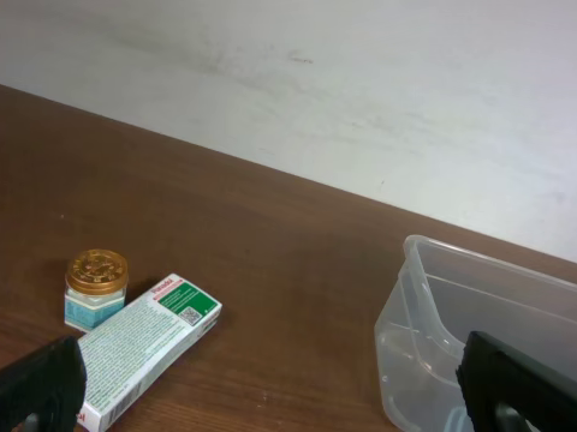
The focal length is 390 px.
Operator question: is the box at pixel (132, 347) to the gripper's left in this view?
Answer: yes
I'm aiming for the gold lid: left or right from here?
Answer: left
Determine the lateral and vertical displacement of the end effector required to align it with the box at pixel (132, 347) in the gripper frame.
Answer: left by 3.6 inches, then down by 4.4 inches
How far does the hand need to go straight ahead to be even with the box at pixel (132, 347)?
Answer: around 4.5 inches
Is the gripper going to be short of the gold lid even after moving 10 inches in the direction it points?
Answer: no
